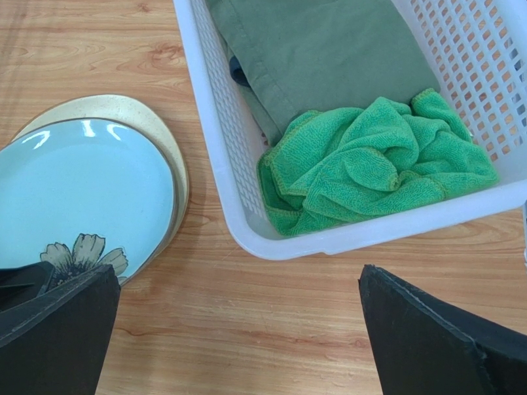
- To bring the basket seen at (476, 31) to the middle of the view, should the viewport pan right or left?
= right
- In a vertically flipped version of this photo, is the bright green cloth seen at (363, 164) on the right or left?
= right
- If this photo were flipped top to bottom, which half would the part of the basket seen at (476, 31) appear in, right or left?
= right
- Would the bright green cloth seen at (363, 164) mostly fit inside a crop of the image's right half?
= yes
